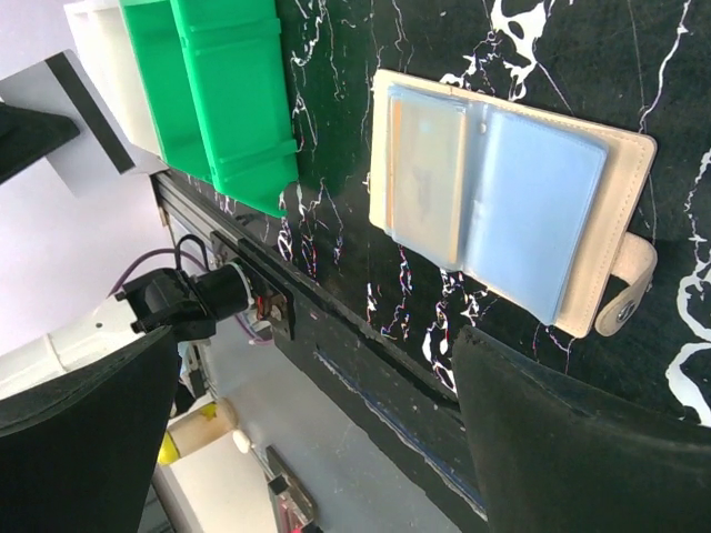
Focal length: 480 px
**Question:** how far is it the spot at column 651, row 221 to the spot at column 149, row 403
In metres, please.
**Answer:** 0.201 metres.

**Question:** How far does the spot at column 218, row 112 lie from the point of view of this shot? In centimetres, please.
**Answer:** 33.9 centimetres.

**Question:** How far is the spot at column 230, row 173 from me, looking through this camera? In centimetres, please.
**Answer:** 35.8 centimetres.

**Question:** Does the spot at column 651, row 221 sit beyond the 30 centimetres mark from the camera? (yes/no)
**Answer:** No.

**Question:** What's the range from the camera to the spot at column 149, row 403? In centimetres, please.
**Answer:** 11.6 centimetres.

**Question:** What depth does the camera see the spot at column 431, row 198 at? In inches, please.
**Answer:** 11.1 inches.

